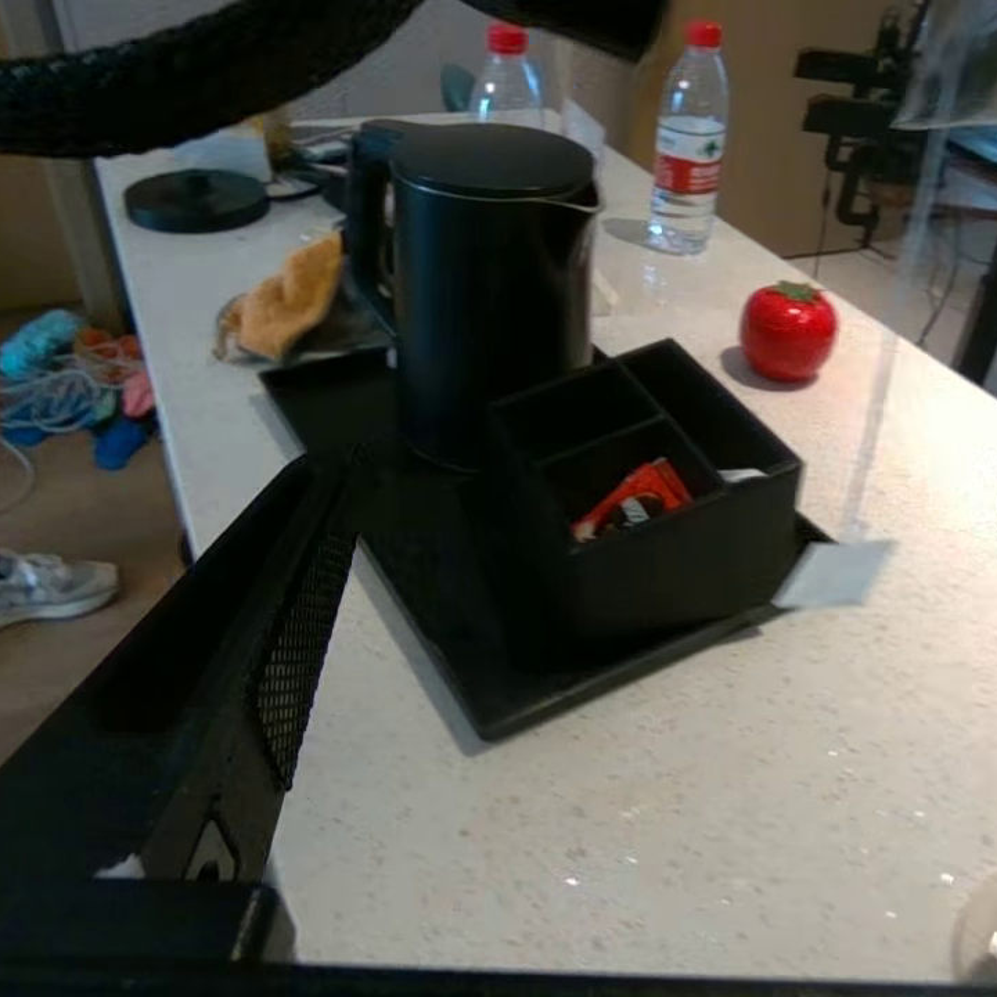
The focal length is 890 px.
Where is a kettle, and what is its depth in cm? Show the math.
Location: (472, 267)
Opposite edges: (463, 468), (475, 125)
Size in the image = sqrt((475 - 463)^2 + (468 - 125)^2) = 343 px
True size ≈ 21.6 cm
Depth = focal length * true size / size in the image = 890 * 21.6 / 343 = 56.0 cm
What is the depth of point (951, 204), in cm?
128.4
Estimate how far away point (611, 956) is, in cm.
34.4
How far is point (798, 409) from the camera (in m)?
0.68
